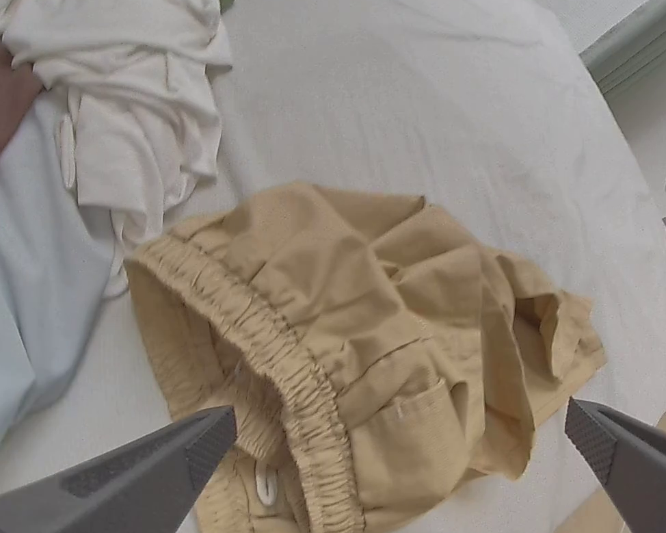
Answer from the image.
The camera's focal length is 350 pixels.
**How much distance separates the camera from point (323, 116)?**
32.5 cm

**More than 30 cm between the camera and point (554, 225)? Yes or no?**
Yes

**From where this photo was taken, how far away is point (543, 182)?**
47.1 cm

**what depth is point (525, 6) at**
87.9 cm

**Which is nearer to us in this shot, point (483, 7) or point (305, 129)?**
Point (305, 129)

